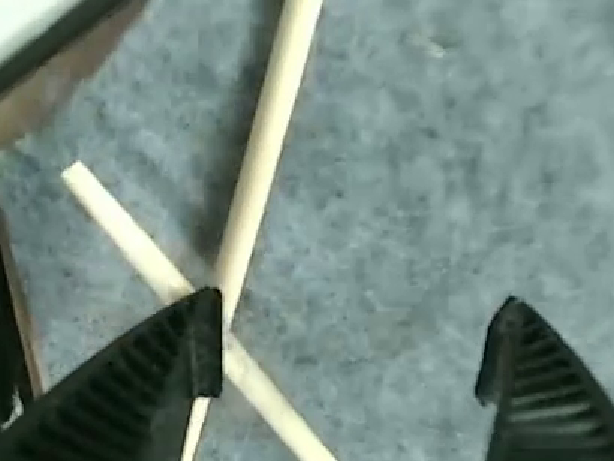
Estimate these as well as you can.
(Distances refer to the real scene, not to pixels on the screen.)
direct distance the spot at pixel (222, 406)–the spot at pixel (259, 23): 8.7 centimetres
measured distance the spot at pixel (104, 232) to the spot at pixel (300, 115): 4.9 centimetres
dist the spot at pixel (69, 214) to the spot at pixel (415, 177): 7.4 centimetres
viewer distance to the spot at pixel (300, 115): 14.0 centimetres
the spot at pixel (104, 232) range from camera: 14.5 centimetres
